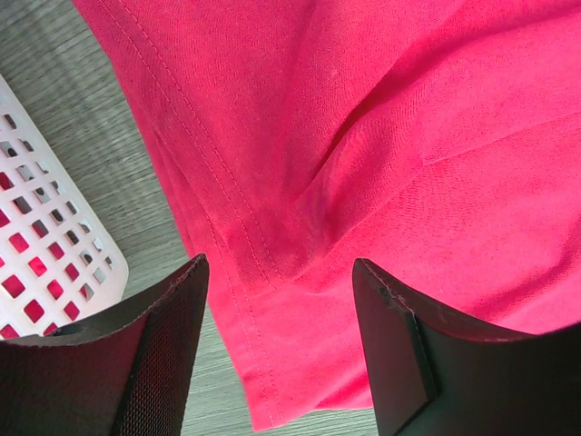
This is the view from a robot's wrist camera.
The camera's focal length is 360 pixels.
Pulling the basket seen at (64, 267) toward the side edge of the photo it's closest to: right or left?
left

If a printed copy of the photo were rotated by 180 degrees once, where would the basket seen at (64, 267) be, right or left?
right

